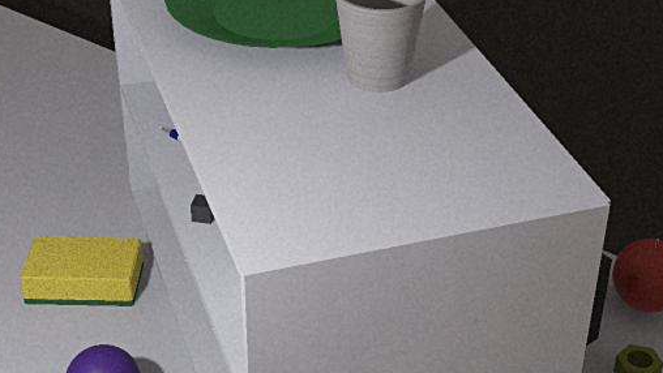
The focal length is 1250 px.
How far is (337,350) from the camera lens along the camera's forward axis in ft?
3.00

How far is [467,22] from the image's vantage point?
5.765ft

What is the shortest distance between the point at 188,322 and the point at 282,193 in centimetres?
33.0

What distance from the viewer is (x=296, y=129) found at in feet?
3.29

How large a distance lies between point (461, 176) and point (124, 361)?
0.35 m

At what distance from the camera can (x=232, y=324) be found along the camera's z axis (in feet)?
3.32

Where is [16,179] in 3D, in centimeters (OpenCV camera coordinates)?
(-35.5, -0.8, 143.7)

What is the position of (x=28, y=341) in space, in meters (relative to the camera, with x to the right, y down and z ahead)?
(-0.290, 0.148, 1.209)

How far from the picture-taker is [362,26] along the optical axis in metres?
1.01

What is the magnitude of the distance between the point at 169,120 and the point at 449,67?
0.32m

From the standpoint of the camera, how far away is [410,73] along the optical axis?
1.08 m

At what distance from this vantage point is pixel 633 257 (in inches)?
48.04

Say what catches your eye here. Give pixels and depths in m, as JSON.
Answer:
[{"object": "sponge", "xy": [82, 271], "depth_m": 1.242}]

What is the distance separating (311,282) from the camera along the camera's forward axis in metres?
0.87
